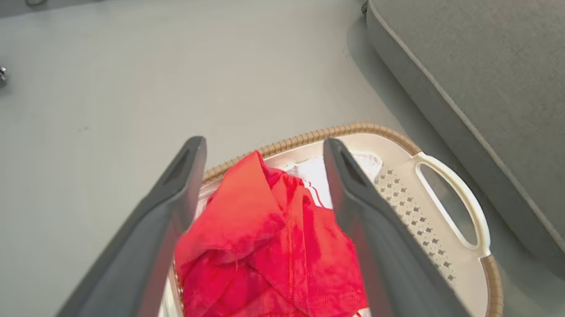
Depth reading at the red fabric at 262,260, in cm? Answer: 25.9
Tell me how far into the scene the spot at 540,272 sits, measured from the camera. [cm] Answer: 47.0
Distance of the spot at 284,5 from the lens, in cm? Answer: 58.4
